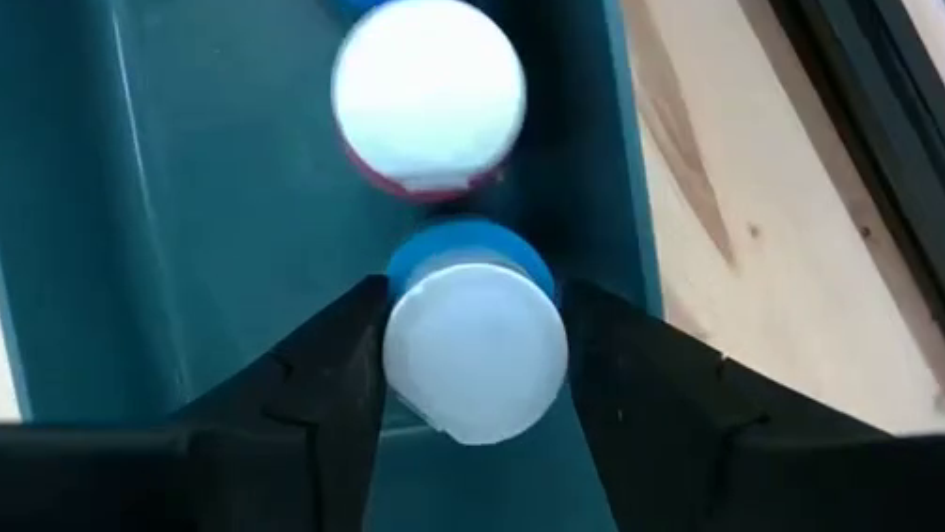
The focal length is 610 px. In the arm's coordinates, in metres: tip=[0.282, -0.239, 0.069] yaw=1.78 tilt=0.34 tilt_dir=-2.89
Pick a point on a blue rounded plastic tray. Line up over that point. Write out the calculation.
Blue rounded plastic tray: pixel (66, 140)
Where the gripper would land: (480, 302)
Offset right in the image ≈ -0.110 m
Offset up in the image ≈ 0.032 m
Image right, in the arm's axes = (cos(yaw), sin(yaw)) = (cos(1.78), sin(1.78)) = (-0.208, 0.978)
Image up, in the arm's axes = (-sin(yaw), cos(yaw)) = (-0.978, -0.208)
Move = offset right × image right + offset up × image up = -0.110 × (-0.208, 0.978) + 0.032 × (-0.978, -0.208) = (-0.008, -0.114) m
Target = tip + move = (0.282, -0.239) + (-0.008, -0.114) = (0.274, -0.353) m
Distance to move = √((-0.008)² + (-0.114)²) = 0.114 m
Lined up already (within 0.02 m)? 0.114 ≥ 0.02, so no
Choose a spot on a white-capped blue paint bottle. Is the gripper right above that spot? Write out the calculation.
White-capped blue paint bottle: pixel (474, 335)
Where the gripper would land: (480, 302)
Offset right in the image ≈ -0.002 m
Offset up in the image ≈ -0.001 m
Image right, in the arm's axes = (cos(yaw), sin(yaw)) = (cos(1.78), sin(1.78)) = (-0.208, 0.978)
Image up, in the arm's axes = (-sin(yaw), cos(yaw)) = (-0.978, -0.208)
Move = offset right × image right + offset up × image up = -0.002 × (-0.208, 0.978) + (-0.001) × (-0.978, -0.208) = (0.001, -0.002) m
Target = tip + move = (0.282, -0.239) + (0.001, -0.002) = (0.283, -0.241) m
Distance to move = √(0.001² + (-0.002)²) = 0.002 m
Lined up (within 0.02 m)? 0.002 < 0.02, so yes
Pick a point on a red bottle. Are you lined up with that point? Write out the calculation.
Red bottle: pixel (431, 94)
Where the gripper would land: (480, 302)
Offset right in the image ≈ -0.009 m
Offset up in the image ≈ 0.034 m
Image right, in the arm's axes = (cos(yaw), sin(yaw)) = (cos(1.78), sin(1.78)) = (-0.208, 0.978)
Image up, in the arm's axes = (-sin(yaw), cos(yaw)) = (-0.978, -0.208)
Move = offset right × image right + offset up × image up = -0.009 × (-0.208, 0.978) + 0.034 × (-0.978, -0.208) = (-0.031, -0.016) m
Target = tip + move = (0.282, -0.239) + (-0.031, -0.016) = (0.251, -0.255) m
Distance to move = √((-0.031)² + (-0.016)²) = 0.035 m
Lined up (within 0.02 m)? 0.035 ≥ 0.02, so no
